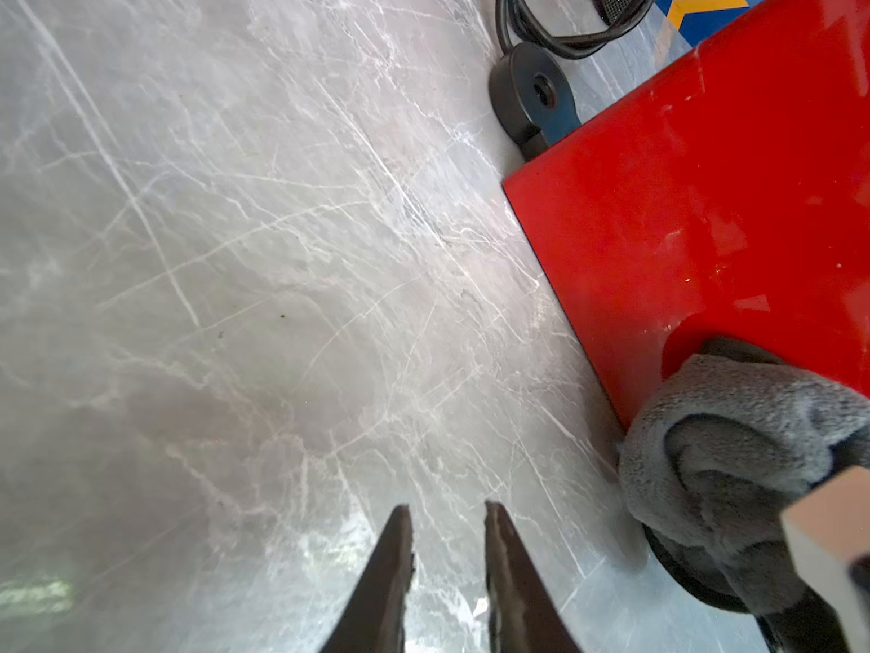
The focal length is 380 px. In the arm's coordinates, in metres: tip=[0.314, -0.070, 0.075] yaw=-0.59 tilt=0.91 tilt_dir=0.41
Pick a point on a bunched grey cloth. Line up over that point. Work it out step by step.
Bunched grey cloth: pixel (741, 445)
Spot straight below the gripper: (358, 487)
Offset right in the image ≈ 0.149 m
Offset up in the image ≈ 0.013 m
Image right, in the arm's axes = (cos(yaw), sin(yaw)) = (cos(-0.59), sin(-0.59)) = (0.831, -0.556)
Image up, in the arm's axes = (-sin(yaw), cos(yaw)) = (0.556, 0.831)
Move = offset right × image right + offset up × image up = 0.149 × (0.831, -0.556) + 0.013 × (0.556, 0.831) = (0.131, -0.072) m
New position = tip + move = (0.314, -0.070) + (0.131, -0.072) = (0.445, -0.142) m
Length of the move = √(0.131² + (-0.072)²) = 0.149 m
Lined up already (within 0.02 m)? 0.149 ≥ 0.02, so no
